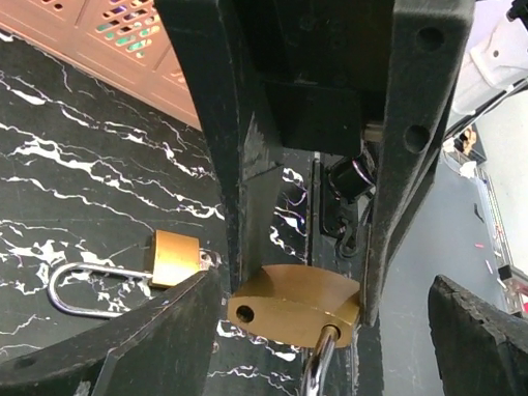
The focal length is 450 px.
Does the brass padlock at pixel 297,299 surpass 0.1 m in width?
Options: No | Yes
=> No
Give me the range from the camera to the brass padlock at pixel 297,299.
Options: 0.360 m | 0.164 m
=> 0.164 m
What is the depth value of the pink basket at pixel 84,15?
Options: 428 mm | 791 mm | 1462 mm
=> 428 mm
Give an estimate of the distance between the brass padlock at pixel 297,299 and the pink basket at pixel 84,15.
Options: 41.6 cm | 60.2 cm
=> 41.6 cm
